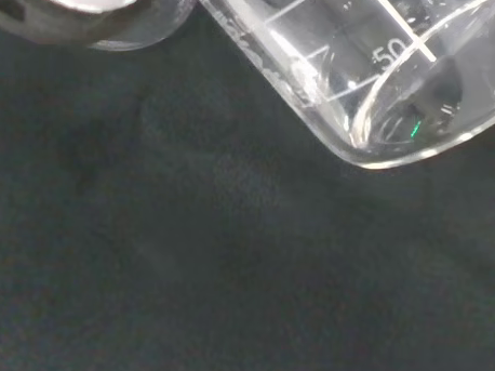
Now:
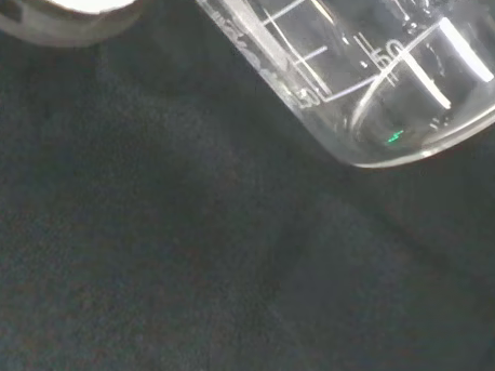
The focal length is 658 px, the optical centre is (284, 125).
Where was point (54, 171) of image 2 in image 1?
[100, 241]
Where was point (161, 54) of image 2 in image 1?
[205, 108]
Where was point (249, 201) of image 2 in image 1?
[321, 261]
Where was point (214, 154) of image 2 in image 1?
[274, 209]
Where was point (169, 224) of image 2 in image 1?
[230, 293]
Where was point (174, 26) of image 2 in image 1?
[217, 78]
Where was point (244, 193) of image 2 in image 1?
[314, 251]
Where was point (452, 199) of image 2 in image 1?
out of view
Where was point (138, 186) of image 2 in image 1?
[192, 252]
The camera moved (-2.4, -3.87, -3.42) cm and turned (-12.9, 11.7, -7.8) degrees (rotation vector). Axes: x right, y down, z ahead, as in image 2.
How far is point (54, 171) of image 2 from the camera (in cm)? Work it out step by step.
Match in image 1: (100, 241)
Lens distortion: small
With the camera's turn undone = (100, 241) rotated by (12.9, -11.7, 7.8) degrees = (-58, 57)
Parallax in y = 57 - 171 = -114 px
Pixels from centre = 57 - 125 = -68 px
Depth = (focal length × move down - pixels from centre × move ahead) / parallax = (658 × (-3.87) - (-68) × (-3.42)) / (-114) = (-2546.46 - 232.56) / (-114) = -2779.02 / (-114) = 24.4 cm
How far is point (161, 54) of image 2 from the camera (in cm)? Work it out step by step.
Match in image 1: (205, 108)
Lens distortion: small
With the camera's turn undone = (205, 108) rotated by (12.9, -11.7, 7.8) degrees = (72, -70)
Parallax in y = -70 - 54 = -124 px
Pixels from centre = -70 - 125 = -195 px
Depth = (focal length × move down - pixels from centre × move ahead) / parallax = (658 × (-3.87) - (-195) × (-3.42)) / (-124) = (-2546.46 - 666.9) / (-124) = -3213.36 / (-124) = 25.9 cm
